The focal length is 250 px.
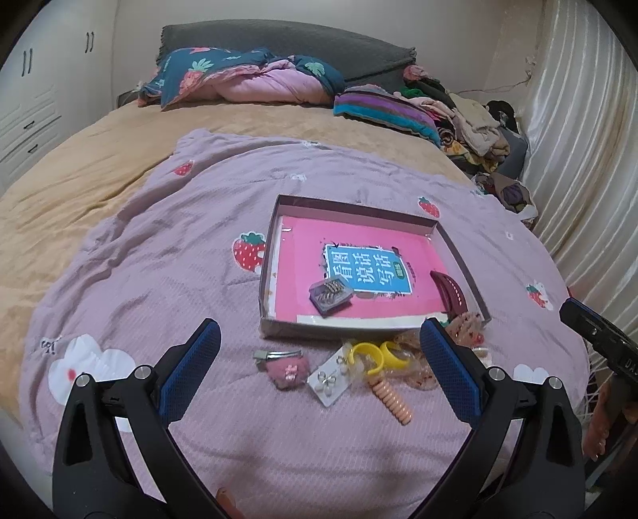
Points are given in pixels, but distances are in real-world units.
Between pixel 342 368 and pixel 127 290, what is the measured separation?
26.9 centimetres

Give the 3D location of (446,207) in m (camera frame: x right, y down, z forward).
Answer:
(0.324, -0.120, 0.558)

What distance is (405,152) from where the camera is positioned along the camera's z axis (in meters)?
0.847

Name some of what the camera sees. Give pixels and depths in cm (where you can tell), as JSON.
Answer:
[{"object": "shallow box", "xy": [270, 255]}, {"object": "pink book", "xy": [358, 271], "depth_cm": 33.8}, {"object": "pink bow", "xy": [281, 365], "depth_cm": 20.3}, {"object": "dark red hair clip", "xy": [448, 291], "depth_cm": 32.2}, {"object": "peach spiral hair tie", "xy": [392, 401]}, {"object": "lilac blanket", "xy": [158, 248], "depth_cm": 29.8}]

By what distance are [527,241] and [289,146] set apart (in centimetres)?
75.7

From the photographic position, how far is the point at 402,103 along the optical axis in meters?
1.076

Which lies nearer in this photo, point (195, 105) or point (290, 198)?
point (290, 198)

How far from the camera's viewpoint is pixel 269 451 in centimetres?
16.2

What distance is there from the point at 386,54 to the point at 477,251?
1.935 metres

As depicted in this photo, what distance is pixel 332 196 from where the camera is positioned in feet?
1.541

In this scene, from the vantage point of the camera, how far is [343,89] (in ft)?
3.740

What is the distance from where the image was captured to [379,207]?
1.596 feet

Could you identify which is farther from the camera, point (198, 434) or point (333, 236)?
point (333, 236)

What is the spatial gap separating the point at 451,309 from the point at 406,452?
0.199 m

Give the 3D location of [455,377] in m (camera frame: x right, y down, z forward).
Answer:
(0.050, 0.044, 0.071)

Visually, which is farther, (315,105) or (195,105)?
(315,105)

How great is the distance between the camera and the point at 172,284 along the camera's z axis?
261mm

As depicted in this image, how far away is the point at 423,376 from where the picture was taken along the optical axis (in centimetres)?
22.7
